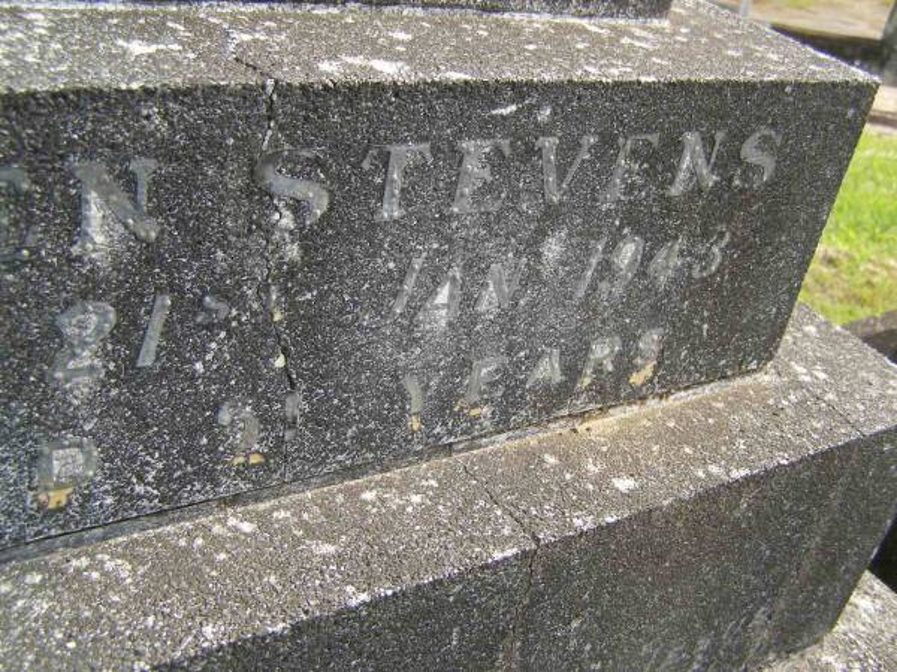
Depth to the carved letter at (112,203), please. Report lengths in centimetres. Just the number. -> 50.3
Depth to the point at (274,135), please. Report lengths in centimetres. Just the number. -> 52.4
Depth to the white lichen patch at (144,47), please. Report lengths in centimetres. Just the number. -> 52.4
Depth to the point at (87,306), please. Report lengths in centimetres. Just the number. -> 51.7
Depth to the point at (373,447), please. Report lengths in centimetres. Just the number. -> 63.4
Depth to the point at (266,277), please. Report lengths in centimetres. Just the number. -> 55.1
